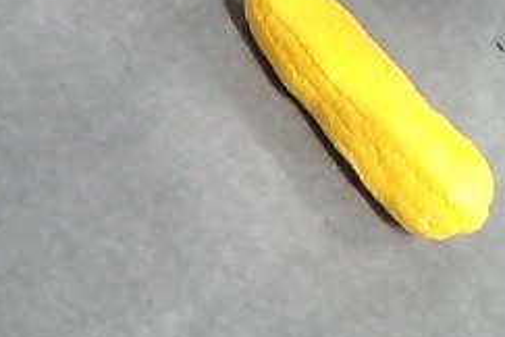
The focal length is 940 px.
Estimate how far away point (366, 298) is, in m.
0.383
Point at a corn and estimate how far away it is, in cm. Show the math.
Position in the image: (366, 102)
Endpoints: (327, 139), (401, 69)
Span in the image = √((401 − 327)² + (139 − 69)²) = 102 px
Physical span ≈ 4.2 cm
Depth = focal length × physical span ÷ span in the image = 940 × 4.2 ÷ 102 = 38.7 cm
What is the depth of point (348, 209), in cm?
39.2
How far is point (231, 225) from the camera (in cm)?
36.4
